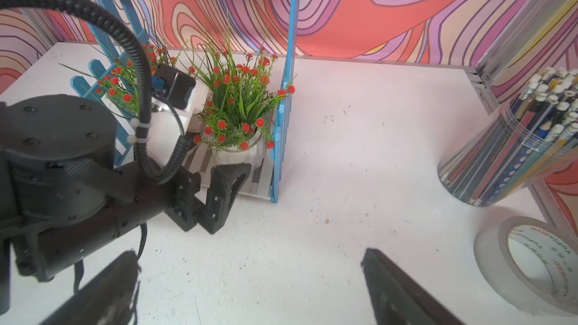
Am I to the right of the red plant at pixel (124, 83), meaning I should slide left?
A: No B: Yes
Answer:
B
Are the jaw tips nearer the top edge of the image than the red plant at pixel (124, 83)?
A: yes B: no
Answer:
B
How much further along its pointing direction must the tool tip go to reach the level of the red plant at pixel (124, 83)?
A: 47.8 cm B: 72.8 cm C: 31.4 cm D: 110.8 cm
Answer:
C
